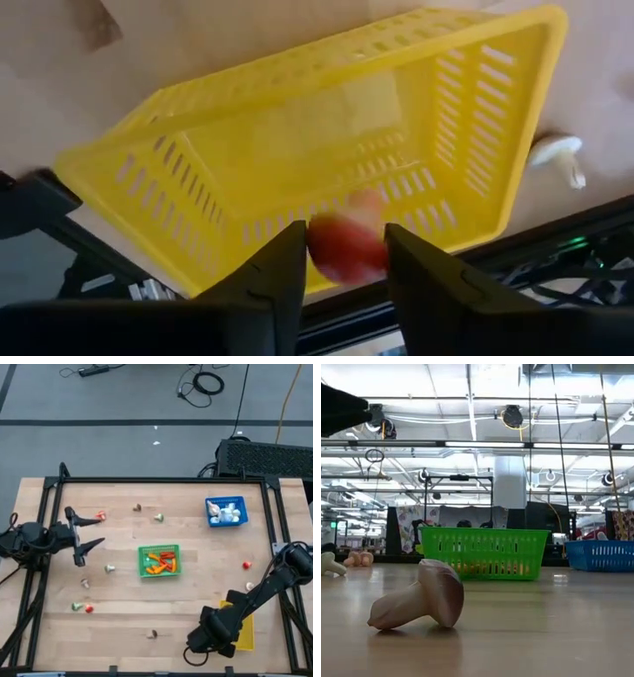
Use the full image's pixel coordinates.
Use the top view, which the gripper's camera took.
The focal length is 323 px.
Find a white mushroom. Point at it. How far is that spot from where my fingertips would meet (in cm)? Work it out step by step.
Where the fingertips would meet: at (351, 235), depth ≈ 10.9 cm
White mushroom: at (557, 156), depth ≈ 19.3 cm
Ahead = object depth − fingertip depth = 19.3 − 10.9 = 8.4 cm
Right of the fingertips ≈ 13.3 cm
Down from the fingertips ≈ -3.3 cm
Distance = √(ahead² + right² + down²) = √(8.4² + 13.3² + (-3.3)²) = 16.1 cm
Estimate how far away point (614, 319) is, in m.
0.036
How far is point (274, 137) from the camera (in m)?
0.161
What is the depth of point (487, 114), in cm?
12.7
